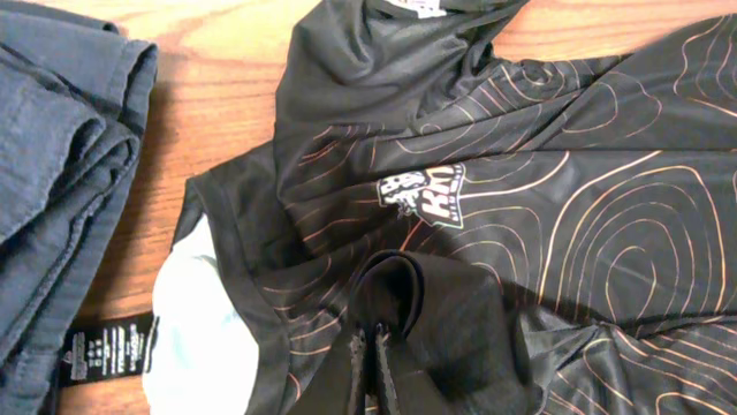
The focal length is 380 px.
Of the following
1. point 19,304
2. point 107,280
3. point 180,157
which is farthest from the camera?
point 180,157

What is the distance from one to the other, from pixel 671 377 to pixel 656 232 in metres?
0.091

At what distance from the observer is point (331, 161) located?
0.789 ft

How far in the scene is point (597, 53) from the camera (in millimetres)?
306

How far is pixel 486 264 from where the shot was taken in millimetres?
234

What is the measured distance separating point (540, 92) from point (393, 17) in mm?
125

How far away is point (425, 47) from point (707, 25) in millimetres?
260

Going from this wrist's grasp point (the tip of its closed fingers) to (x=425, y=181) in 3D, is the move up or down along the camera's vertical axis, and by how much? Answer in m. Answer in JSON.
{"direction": "up", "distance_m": 0.050}

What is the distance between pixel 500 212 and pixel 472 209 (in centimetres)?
1.9

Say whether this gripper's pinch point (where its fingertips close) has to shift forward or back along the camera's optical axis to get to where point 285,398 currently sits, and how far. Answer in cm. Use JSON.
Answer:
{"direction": "forward", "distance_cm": 10.3}

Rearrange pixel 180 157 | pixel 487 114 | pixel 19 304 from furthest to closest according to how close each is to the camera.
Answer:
pixel 487 114
pixel 180 157
pixel 19 304

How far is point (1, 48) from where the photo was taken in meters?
0.201

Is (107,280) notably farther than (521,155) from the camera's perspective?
No

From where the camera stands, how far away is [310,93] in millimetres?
254

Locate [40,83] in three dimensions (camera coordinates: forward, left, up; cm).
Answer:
(18.9, 16.9, 6.3)

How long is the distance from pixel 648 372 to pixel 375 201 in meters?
0.190

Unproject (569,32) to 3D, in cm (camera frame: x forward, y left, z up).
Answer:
(31.1, -16.5, 14.6)

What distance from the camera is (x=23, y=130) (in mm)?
166

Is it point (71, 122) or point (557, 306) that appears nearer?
point (71, 122)

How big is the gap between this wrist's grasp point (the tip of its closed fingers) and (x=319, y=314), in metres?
0.125

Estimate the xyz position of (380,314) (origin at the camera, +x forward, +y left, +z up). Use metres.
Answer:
(0.115, -0.003, -0.033)

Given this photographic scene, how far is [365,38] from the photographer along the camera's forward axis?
27.6 centimetres

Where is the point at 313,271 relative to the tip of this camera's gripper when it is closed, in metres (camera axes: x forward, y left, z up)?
(0.110, 0.031, -0.001)

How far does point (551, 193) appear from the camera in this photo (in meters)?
0.253

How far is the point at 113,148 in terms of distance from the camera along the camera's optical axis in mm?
191

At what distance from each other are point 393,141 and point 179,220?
14.4 centimetres

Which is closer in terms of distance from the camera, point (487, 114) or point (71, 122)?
point (71, 122)
